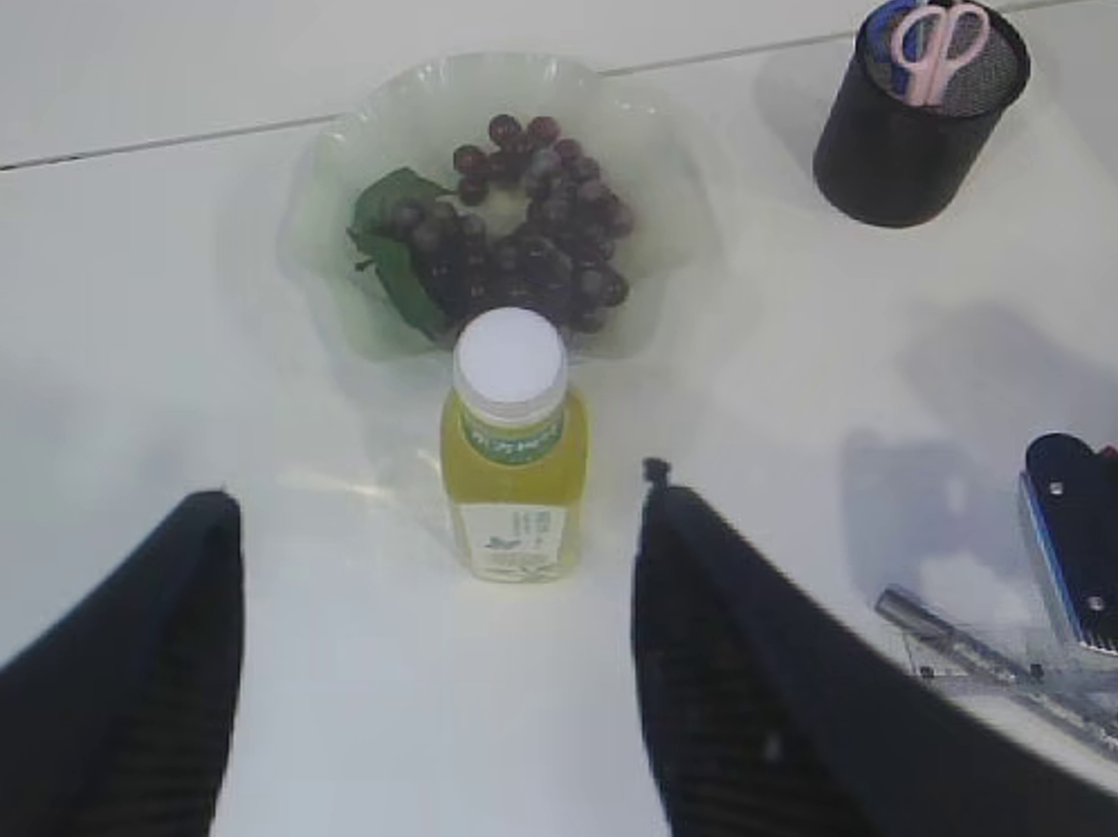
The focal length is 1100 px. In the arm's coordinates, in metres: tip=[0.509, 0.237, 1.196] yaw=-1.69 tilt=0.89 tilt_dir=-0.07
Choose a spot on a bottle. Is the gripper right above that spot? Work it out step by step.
Bottle: pixel (512, 452)
Spot straight below the gripper: (492, 833)
Error right in the image ~ 0.013 m
Error up in the image ~ 0.118 m
Image right, in the arm's axes = (cos(yaw), sin(yaw)) = (cos(-1.69), sin(-1.69)) = (-0.119, -0.993)
Image up, in the arm's axes = (-sin(yaw), cos(yaw)) = (0.993, -0.119)
Move = error right * image right + error up * image up = 0.013 * (-0.119, -0.993) + 0.118 * (0.993, -0.119) = (0.116, -0.027) m
Target = tip + move = (0.509, 0.237) + (0.116, -0.027) = (0.625, 0.210) m
Length of the move = sqrt(0.116**2 + (-0.027)**2) = 0.119 m
Lined up (within 0.02 m)? 0.119 >= 0.02, so no
